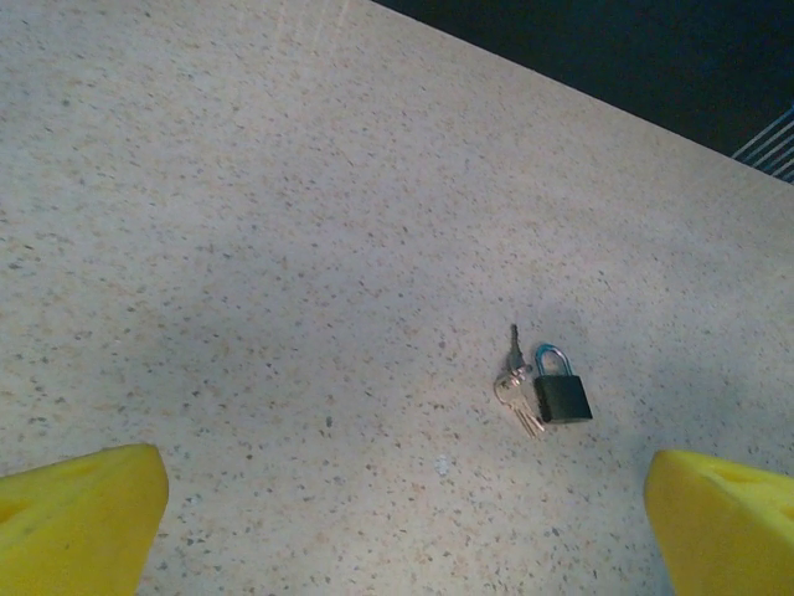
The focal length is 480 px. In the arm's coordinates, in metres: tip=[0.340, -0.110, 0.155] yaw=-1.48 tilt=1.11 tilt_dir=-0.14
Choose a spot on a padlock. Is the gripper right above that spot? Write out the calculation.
Padlock: pixel (563, 404)
Going straight down, the gripper lands at: (266, 548)
Gap right in the picture ≈ 0.160 m
Gap up in the picture ≈ 0.085 m
Picture right, in the arm's axes = (cos(yaw), sin(yaw)) = (cos(-1.48), sin(-1.48)) = (0.091, -0.996)
Picture up, in the arm's axes = (-sin(yaw), cos(yaw)) = (0.996, 0.091)
Move = gap right × picture right + gap up × picture up = 0.160 × (0.091, -0.996) + 0.085 × (0.996, 0.091) = (0.099, -0.152) m
New position = tip + move = (0.340, -0.110) + (0.099, -0.152) = (0.439, -0.262) m
Distance to move = √(0.099² + (-0.152)²) = 0.181 m
Lined up (within 0.02 m)? 0.181 ≥ 0.02, so no
